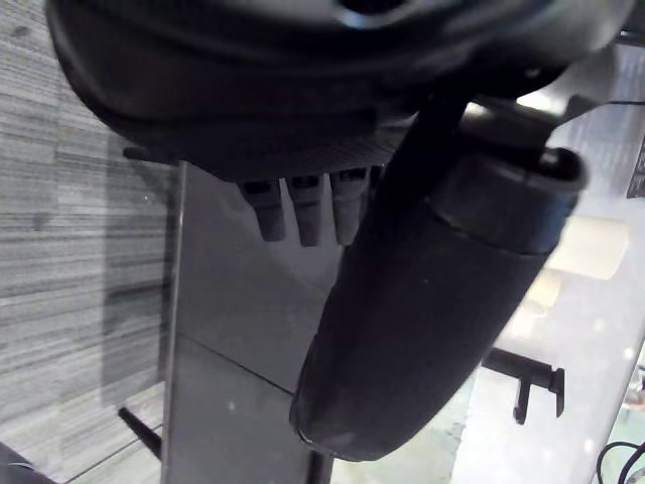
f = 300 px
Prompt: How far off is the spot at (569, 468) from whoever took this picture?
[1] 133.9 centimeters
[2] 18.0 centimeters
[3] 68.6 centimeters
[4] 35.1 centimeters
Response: 3

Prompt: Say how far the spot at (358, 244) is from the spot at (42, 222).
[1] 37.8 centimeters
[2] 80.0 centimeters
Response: 2

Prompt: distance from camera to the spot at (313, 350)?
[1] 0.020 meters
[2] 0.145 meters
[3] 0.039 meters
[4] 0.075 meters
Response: 4

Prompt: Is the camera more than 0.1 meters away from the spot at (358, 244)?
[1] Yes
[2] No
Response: 2

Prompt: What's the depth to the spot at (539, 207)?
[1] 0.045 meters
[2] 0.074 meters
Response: 1

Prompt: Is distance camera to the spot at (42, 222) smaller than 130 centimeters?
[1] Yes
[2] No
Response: 1

